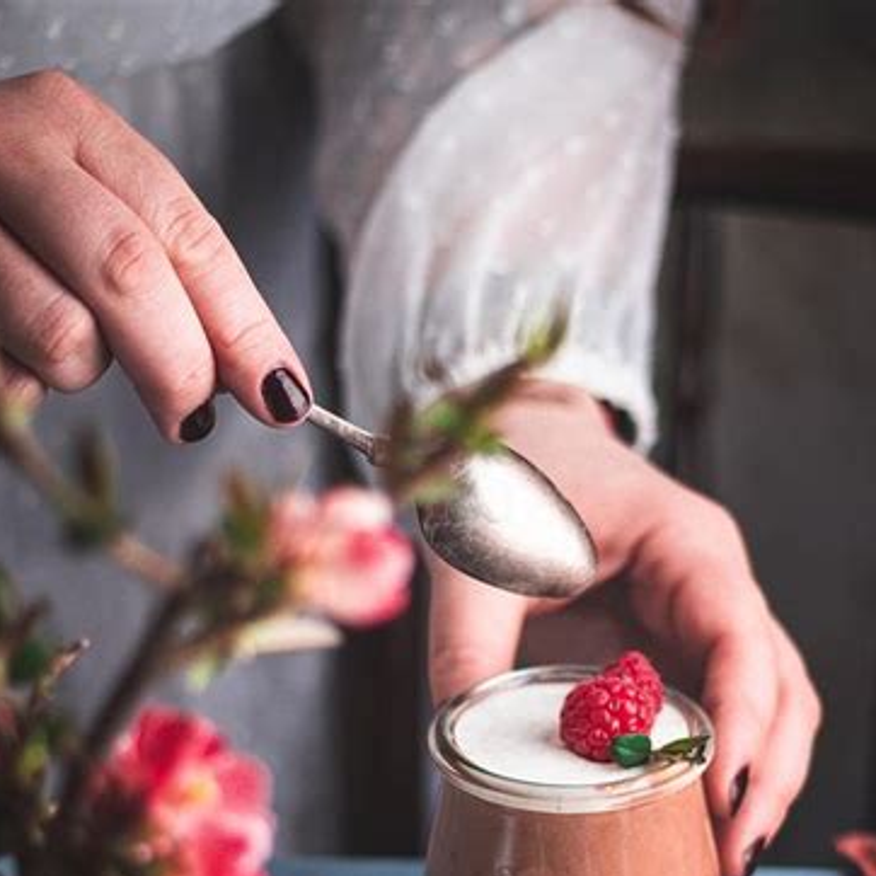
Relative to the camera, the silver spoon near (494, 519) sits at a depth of 65.5 cm.
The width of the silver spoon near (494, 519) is 3.0 cm.
